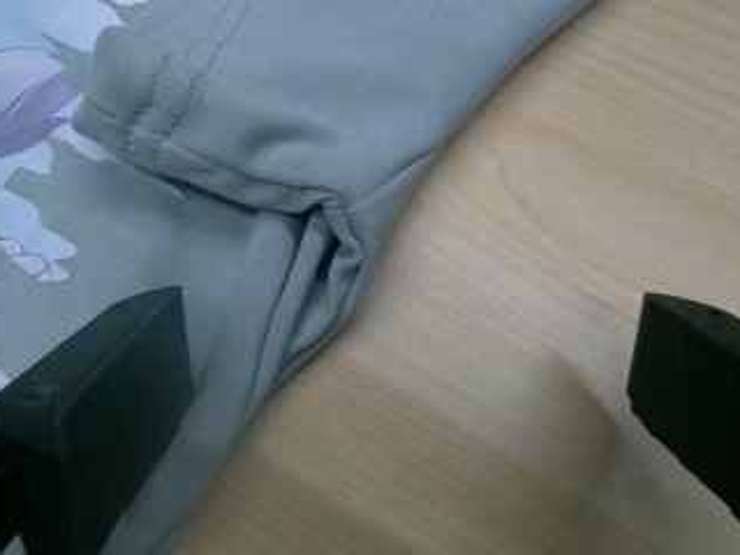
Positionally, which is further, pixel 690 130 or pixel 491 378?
pixel 690 130

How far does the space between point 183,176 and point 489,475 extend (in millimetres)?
83

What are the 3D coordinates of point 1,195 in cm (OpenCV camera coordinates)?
(-7.3, -1.6, 9.8)

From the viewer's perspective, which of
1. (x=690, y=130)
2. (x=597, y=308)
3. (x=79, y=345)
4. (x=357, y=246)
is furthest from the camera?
(x=690, y=130)

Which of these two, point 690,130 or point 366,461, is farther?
point 690,130

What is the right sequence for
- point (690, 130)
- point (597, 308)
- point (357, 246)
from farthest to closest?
point (690, 130) > point (597, 308) > point (357, 246)

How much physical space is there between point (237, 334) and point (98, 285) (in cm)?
2.8

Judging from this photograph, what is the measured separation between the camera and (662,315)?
79 mm

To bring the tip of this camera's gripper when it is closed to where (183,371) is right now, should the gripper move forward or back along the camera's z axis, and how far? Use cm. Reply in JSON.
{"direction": "back", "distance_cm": 3.1}

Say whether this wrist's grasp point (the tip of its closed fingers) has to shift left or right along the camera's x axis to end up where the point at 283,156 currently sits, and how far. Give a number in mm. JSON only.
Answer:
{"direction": "left", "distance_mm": 24}

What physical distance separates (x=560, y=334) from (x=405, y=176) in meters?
0.049

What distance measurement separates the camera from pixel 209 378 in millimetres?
86

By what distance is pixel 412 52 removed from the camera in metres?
0.112

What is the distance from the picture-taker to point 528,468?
0.100 meters

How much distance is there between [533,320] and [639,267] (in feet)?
0.101

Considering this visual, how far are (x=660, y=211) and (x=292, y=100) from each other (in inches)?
3.67

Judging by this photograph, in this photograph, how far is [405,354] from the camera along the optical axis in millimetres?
107

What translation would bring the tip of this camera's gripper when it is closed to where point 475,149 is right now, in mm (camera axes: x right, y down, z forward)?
(19, -39, 16)

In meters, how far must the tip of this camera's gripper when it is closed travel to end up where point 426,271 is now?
0.009

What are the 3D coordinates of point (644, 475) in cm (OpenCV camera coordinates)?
(5.5, 4.0, 10.1)

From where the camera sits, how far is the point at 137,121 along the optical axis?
9.5cm

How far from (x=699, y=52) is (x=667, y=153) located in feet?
0.138

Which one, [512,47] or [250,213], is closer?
[250,213]

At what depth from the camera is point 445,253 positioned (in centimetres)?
11.6

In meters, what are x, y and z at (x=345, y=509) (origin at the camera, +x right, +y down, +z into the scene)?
(-0.005, 0.044, 0.095)

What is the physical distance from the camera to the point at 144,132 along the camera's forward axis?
0.310ft

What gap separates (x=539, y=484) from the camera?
99mm
